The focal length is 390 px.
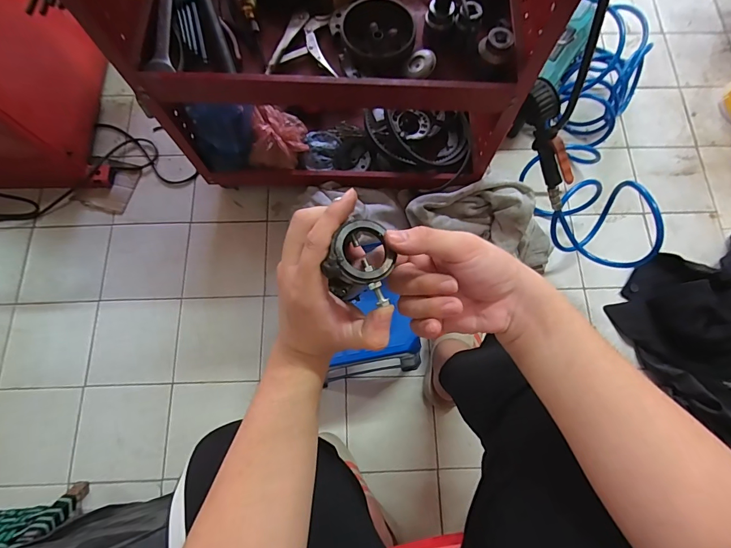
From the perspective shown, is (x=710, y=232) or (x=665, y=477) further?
(x=710, y=232)

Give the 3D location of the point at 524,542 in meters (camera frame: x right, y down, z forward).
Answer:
(0.148, 0.251, 0.363)

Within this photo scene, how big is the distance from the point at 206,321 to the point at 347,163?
0.525m

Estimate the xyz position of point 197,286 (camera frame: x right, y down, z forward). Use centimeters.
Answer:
(-42.7, 3.1, 98.4)

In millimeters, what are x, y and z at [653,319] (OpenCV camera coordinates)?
(694, 110, 930)

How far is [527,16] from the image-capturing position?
0.660 meters

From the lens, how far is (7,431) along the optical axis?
2.941ft

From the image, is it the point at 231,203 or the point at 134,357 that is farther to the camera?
the point at 231,203

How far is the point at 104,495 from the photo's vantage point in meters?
0.842

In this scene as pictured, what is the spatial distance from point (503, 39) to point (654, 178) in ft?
2.376

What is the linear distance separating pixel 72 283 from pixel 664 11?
195.9 cm

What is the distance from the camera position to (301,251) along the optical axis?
11.50 inches

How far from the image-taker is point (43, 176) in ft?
3.310

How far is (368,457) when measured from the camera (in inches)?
34.02

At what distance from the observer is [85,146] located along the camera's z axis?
106.3 cm

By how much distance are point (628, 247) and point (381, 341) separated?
1.005 metres

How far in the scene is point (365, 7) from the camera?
75.3 cm

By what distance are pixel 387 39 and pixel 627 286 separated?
809mm

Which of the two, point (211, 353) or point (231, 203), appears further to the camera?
point (231, 203)

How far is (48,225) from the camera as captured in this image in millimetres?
1046

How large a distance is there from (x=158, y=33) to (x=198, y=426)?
81.1cm

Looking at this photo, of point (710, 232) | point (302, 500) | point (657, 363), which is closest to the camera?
point (302, 500)

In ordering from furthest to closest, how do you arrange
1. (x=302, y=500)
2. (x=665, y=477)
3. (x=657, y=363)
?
(x=657, y=363)
(x=302, y=500)
(x=665, y=477)
